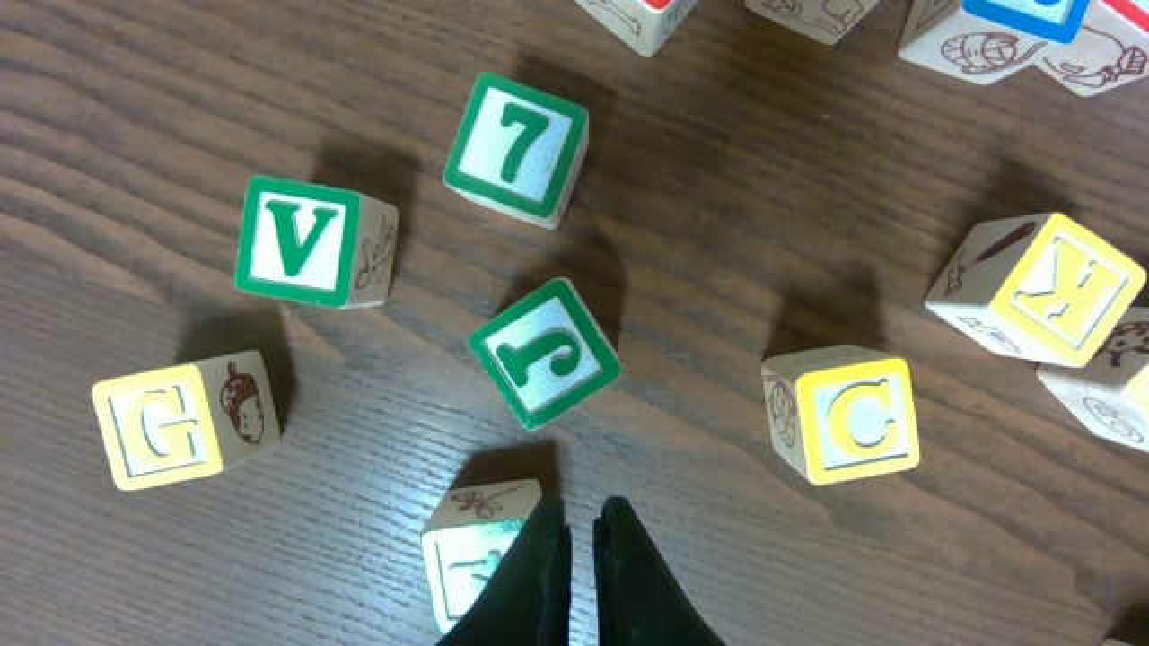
Input: Quick one: depth of the green-lettered cube seen at <521, 142>? [mm]
Output: Close to 146 mm.
Input: Find the real distance, not the image one, between the turtle drawing seen at <982, 52> and the green-lettered block seen at <544, 350>. [mm]
Output: Around 143 mm, point to point.
Input: In the real world, how wide is the green-lettered cube seen at <521, 142>? [mm]
Output: That'd be about 31 mm.
Input: Quick check: width of the green-lettered block seen at <544, 350>? [mm]
Output: 30 mm
